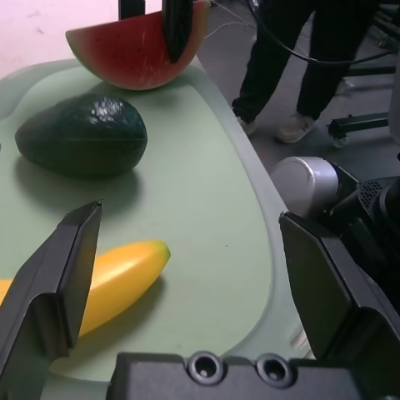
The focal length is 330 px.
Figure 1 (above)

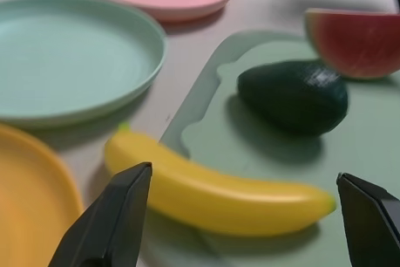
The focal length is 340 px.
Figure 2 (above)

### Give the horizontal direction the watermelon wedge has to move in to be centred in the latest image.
left

